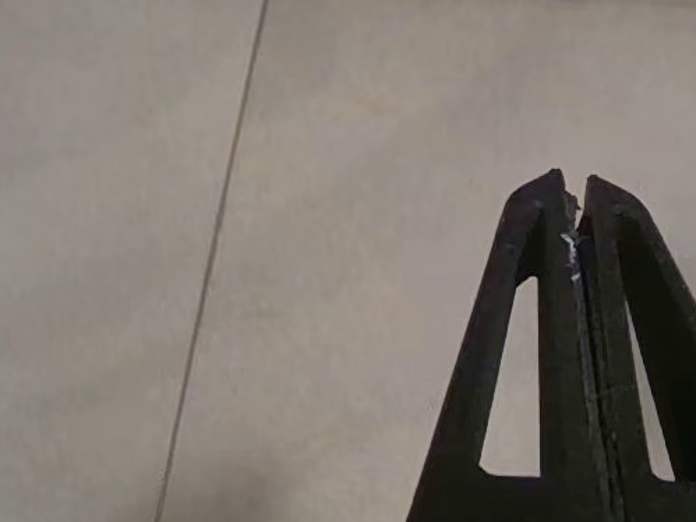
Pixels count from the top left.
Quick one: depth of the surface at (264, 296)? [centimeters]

It's 74.4 centimetres away.

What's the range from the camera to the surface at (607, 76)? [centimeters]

75.0 centimetres or so.

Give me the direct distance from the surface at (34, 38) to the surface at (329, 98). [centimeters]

~27.3 centimetres

